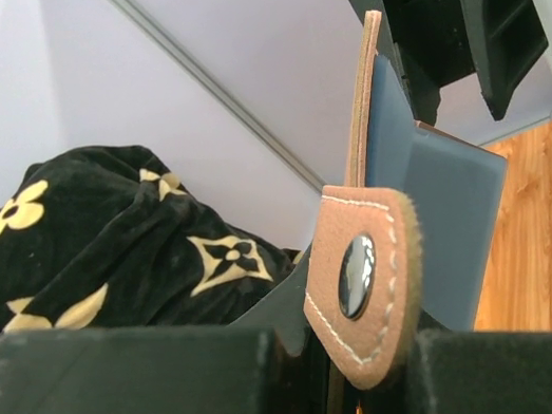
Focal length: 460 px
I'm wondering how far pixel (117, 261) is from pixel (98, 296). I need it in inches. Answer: 2.1
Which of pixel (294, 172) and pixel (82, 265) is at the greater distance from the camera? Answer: pixel (294, 172)
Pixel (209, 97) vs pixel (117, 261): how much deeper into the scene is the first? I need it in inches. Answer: 18.0
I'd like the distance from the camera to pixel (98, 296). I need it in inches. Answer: 27.0
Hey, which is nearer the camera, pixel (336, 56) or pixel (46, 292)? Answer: pixel (46, 292)
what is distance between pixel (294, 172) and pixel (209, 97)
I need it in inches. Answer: 11.5
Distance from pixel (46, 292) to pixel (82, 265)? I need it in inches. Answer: 2.2
